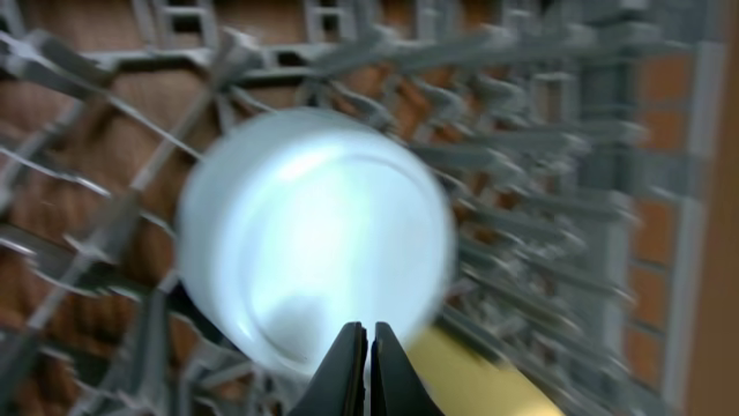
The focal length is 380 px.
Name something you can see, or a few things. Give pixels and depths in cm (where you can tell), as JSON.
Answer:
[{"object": "pale blue bowl", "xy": [314, 237]}, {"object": "dishwasher rack", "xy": [542, 139]}, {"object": "yellow cup", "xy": [485, 376], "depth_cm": 14.5}]

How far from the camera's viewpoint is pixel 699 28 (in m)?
0.216

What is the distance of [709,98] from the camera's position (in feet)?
0.750

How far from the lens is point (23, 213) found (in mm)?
147

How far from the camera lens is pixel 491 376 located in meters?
0.146

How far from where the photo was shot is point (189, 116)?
0.160 metres

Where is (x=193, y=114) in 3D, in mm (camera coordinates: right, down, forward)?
(-76, -41, 161)

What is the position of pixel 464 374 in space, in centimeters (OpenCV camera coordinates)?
(3.7, 6.5, 14.6)

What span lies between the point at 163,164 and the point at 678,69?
29.2cm

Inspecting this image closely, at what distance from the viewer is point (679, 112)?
0.234 meters

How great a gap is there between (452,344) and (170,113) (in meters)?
0.157

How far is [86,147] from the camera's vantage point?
0.495ft

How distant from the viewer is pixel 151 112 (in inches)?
6.23

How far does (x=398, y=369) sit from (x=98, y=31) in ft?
0.549
